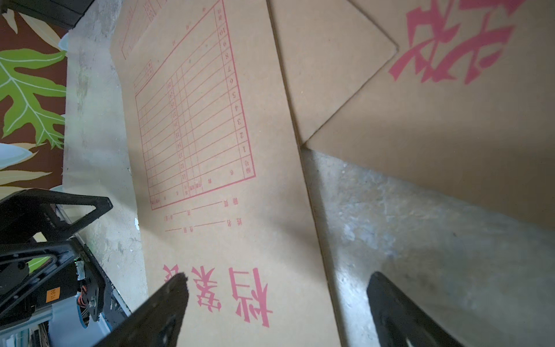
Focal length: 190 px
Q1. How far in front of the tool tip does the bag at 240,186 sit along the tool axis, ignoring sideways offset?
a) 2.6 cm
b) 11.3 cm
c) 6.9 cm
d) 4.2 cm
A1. c

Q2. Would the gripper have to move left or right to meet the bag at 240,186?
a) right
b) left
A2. b

